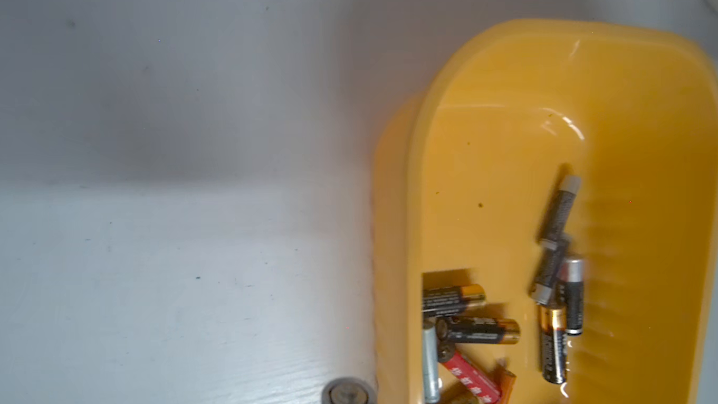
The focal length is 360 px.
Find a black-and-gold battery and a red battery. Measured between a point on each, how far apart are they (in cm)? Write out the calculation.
Black-and-gold battery: pixel (456, 329), depth ≈ 19.5 cm
Red battery: pixel (460, 366), depth ≈ 20.0 cm
Difference across the image ≈ 2.1 cm
Depth difference = 20.0 - 19.5 = 0.5 cm
Straight-line distance = sqrt(difference across the image^2 + depth difference^2) = sqrt(2.1^2 + 0.5^2) = 2.2 cm
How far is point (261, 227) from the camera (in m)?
0.166
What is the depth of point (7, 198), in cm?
13.7
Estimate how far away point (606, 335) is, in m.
0.216
